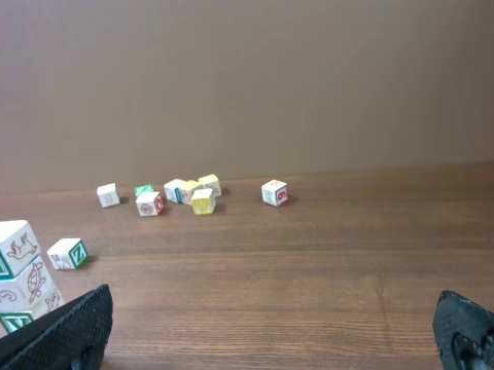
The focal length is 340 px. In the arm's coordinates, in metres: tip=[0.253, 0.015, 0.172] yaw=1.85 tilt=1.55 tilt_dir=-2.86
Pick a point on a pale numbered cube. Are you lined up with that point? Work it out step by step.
Pale numbered cube: pixel (14, 294)
Going straight down, the gripper lands: below the image
Gap right in the image ≈ -0.200 m
Gap up in the image ≈ 0.112 m
Image right, in the arm's axes = (cos(yaw), sin(yaw)) = (cos(1.85), sin(1.85)) = (-0.276, 0.961)
Image up, in the arm's axes = (-sin(yaw), cos(yaw)) = (-0.961, -0.276)
Move = gap right × image right + gap up × image up = -0.200 × (-0.276, 0.961) + 0.112 × (-0.961, -0.276) = (-0.052, -0.223) m
New position = tip + move = (0.253, 0.015) + (-0.052, -0.223) = (0.201, -0.208) m
Distance to move = √((-0.052)² + (-0.223)²) = 0.229 m
Lined up (within 0.02 m)? 0.229 ≥ 0.02, so no
